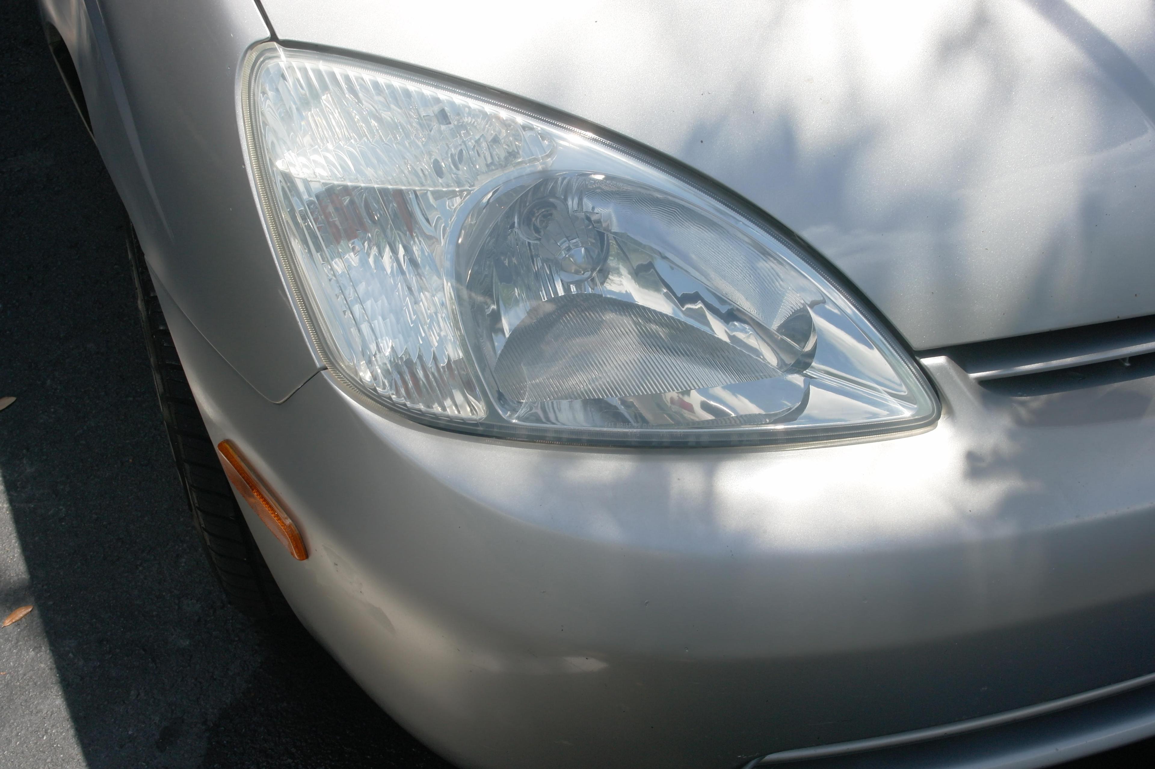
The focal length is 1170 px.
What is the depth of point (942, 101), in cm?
75.7
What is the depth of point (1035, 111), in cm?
76.5
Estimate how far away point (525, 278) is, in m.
0.740
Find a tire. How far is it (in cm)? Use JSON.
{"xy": [202, 467], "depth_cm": 96.8}
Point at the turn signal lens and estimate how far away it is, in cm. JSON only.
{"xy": [260, 500], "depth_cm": 78.6}
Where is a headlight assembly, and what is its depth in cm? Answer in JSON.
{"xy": [548, 275], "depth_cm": 74.3}
